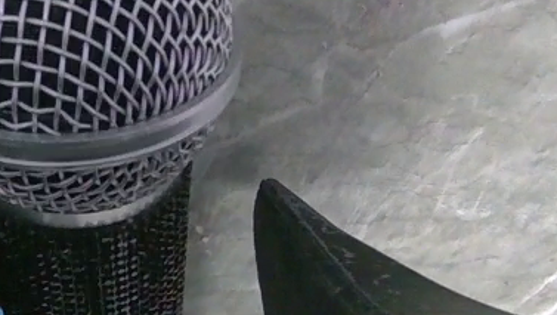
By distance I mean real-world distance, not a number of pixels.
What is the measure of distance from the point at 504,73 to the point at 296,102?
0.046 m

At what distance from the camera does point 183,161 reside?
100mm

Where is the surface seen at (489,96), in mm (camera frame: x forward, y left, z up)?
(153, -46, 14)

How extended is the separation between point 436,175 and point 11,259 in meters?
0.104

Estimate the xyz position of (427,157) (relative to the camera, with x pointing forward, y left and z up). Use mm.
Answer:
(162, -35, 0)

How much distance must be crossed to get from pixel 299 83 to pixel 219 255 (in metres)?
0.056

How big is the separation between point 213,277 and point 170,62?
10.3cm

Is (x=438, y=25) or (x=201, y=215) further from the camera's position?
(x=201, y=215)

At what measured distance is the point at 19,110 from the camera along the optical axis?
79 millimetres

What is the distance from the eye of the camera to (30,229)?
0.327 ft

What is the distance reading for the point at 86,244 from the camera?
103mm

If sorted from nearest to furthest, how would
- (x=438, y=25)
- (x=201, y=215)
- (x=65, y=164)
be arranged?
(x=65, y=164) < (x=438, y=25) < (x=201, y=215)

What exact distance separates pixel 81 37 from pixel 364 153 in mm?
92

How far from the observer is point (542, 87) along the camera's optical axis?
0.506ft

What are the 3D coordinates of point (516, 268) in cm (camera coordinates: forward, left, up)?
(19.6, -6.5, -3.0)

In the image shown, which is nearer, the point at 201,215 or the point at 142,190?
the point at 142,190

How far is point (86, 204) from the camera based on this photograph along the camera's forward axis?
93 millimetres

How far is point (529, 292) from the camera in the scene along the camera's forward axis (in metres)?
0.204

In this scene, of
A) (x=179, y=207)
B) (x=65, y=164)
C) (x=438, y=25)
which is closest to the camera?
(x=65, y=164)

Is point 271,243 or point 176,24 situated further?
point 271,243

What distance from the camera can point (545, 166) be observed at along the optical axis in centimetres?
17.1

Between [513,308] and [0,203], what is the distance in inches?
6.39

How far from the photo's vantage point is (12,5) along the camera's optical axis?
7.7 centimetres
